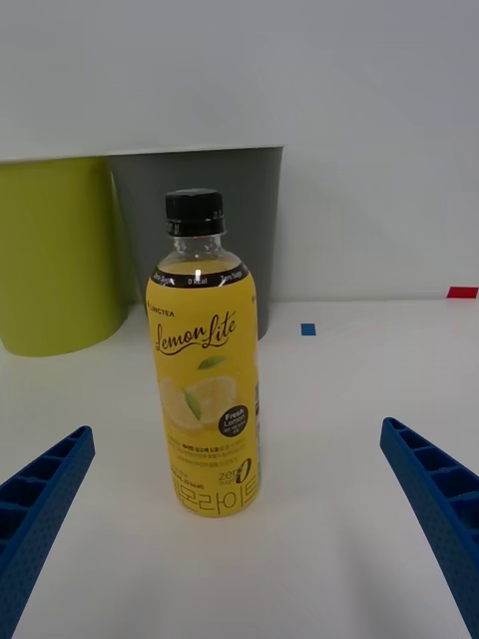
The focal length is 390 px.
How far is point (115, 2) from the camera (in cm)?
47.1
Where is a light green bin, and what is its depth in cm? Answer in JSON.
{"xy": [54, 256], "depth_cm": 43.4}
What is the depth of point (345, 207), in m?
0.56
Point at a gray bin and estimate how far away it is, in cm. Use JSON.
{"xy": [251, 220], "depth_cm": 41.2}
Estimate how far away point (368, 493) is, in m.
0.27
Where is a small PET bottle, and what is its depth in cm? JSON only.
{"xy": [205, 359], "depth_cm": 20.7}
